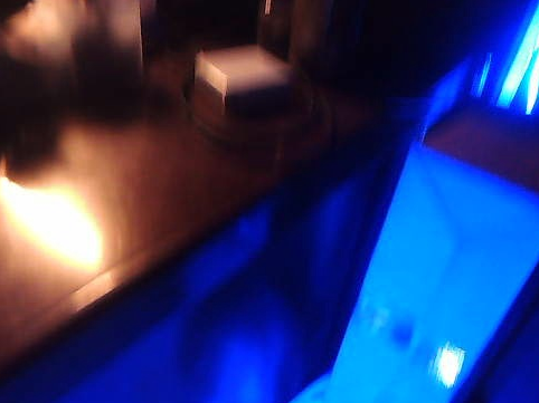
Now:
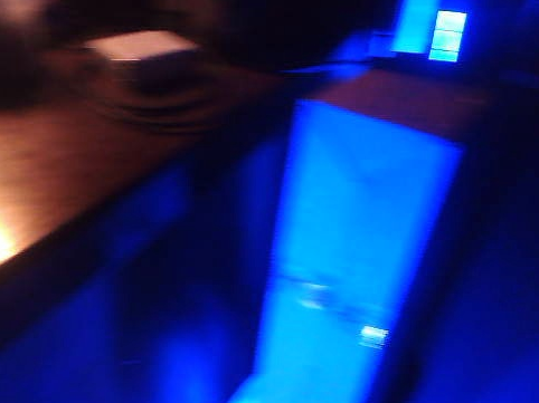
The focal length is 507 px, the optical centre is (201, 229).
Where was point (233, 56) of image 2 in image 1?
[334, 79]
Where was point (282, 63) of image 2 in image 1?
[384, 90]
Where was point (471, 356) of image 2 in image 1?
[537, 392]
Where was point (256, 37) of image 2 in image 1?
[361, 62]
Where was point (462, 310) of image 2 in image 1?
[533, 343]
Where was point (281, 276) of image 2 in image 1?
[360, 309]
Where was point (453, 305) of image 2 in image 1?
[524, 336]
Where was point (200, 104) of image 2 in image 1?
[300, 132]
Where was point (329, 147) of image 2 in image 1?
[432, 196]
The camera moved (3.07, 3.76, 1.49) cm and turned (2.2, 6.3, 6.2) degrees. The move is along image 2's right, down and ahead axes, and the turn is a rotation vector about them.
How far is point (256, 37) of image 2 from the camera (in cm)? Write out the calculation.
Same point in image 1: (361, 62)
Lens distortion: small
Without the rotation = (361, 62) rotated by (-2.2, -6.3, -6.2) degrees = (283, 75)
Disparity in y = 75 - 37 = 38 px
Pixels from centre = 75 - 229 = -154 px
Depth = (focal length · move down - pixels from centre · move ahead) / disparity = (507 · 3.76 - (-154) · 1.49) / 38 = (1906.32 - (-229.46)) / 38 = 2135.78 / 38 = 56.2 cm
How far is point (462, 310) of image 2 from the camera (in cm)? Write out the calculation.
Same point in image 1: (533, 343)
Lens distortion: small
Without the rotation = (533, 343) rotated by (-2.2, -6.3, -6.2) degrees = (471, 324)
Disparity in y = 324 - 310 = 14 px
Pixels from centre = 324 - 229 = 95 px
Depth = (focal length · move down - pixels from centre · move ahead) / disparity = (507 · 3.76 - 95 · 1.49) / 14 = (1906.32 - 141.55) / 14 = 1764.77 / 14 = 126.1 cm
